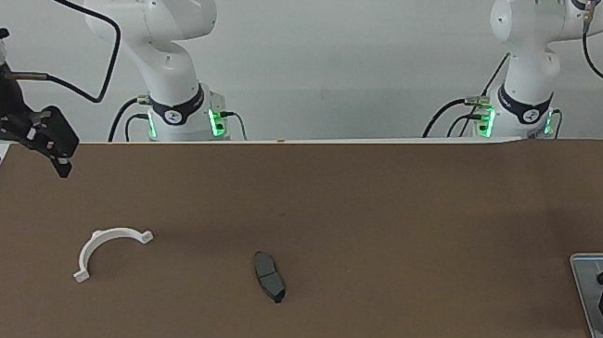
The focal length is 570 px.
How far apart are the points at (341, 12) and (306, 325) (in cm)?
108.7
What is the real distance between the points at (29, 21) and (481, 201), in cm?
142.9
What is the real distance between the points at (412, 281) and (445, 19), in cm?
101.6
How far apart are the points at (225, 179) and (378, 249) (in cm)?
35.9
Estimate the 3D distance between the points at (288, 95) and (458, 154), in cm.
88.0
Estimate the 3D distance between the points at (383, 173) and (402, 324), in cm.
36.1
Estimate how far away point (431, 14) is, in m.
1.69
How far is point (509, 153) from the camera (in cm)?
123.6
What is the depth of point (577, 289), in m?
1.02
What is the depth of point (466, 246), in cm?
109.0
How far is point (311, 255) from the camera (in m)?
1.07
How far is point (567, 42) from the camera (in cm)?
115.3
